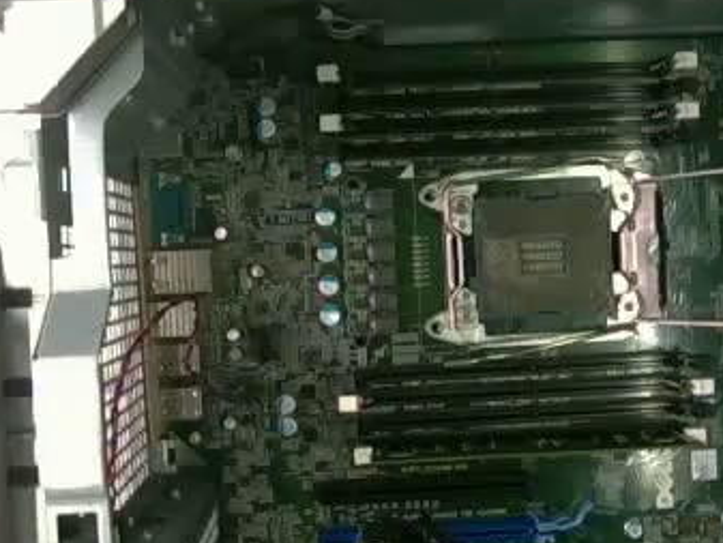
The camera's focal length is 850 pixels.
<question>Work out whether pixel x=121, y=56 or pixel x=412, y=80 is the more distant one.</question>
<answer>Pixel x=412, y=80.</answer>
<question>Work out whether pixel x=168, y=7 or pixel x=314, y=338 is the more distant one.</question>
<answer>Pixel x=314, y=338.</answer>
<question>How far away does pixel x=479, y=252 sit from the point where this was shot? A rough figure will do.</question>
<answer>Around 0.36 m.</answer>
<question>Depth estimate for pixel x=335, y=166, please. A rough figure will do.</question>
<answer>Around 0.35 m.</answer>
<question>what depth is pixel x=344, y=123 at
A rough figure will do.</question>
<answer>Around 0.35 m.</answer>
